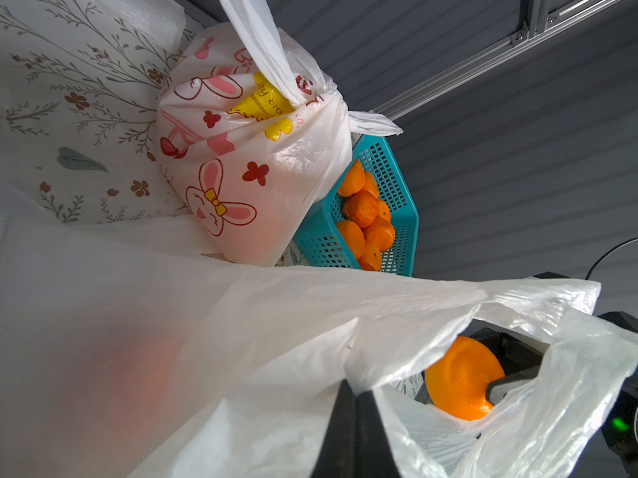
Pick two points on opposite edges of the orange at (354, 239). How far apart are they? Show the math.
True size ~ 7.2 cm
Edge pixels: (344, 220), (363, 254)
Size in pixels = sqrt((363 - 344)**2 + (254 - 220)**2) = 39 px
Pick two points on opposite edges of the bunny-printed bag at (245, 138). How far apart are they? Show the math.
True size ~ 19.3 cm
Edge pixels: (186, 202), (317, 64)
Size in pixels = sqrt((317 - 186)**2 + (202 - 64)**2) = 190 px
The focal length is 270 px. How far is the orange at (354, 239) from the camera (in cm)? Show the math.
Distance from the camera = focal length * true size / size in pixels = 270 * 7.2 / 39 = 49.8 cm
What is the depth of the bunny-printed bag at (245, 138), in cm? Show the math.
Distance from the camera = focal length * true size / size in pixels = 270 * 19.3 / 190 = 27.4 cm
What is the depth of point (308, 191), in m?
0.296
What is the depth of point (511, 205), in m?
0.654
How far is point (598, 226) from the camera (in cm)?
57.6
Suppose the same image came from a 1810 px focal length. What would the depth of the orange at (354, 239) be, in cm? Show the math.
Distance from the camera = focal length * true size / size in pixels = 1810 * 7.2 / 39 = 334.2 cm
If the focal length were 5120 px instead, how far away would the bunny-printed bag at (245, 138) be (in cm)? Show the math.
Distance from the camera = focal length * true size / size in pixels = 5120 * 19.3 / 190 = 520.1 cm
